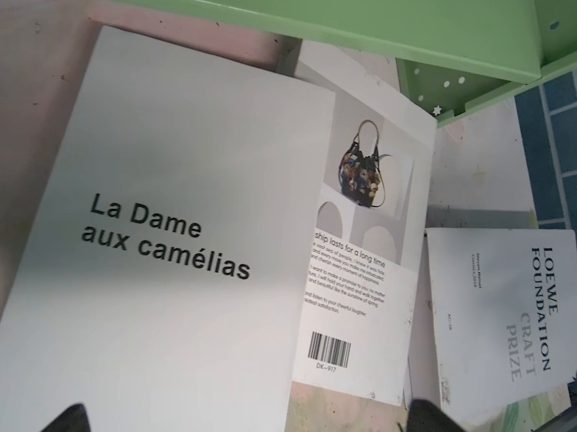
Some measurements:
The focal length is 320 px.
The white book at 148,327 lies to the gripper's left.
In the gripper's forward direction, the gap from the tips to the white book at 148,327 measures 86 mm.
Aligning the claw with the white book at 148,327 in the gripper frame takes 56 mm left and 46 mm down.
